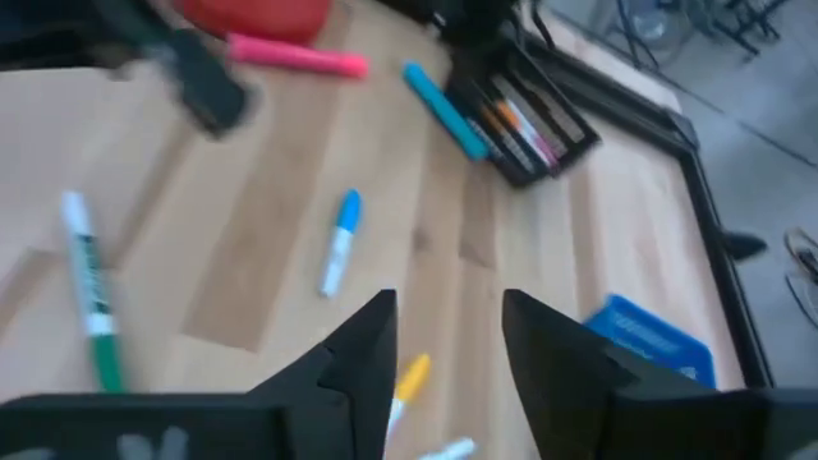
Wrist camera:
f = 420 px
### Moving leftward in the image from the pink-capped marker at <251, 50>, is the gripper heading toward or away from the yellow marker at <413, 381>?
away from

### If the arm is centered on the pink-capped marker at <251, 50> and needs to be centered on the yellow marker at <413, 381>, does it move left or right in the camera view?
right

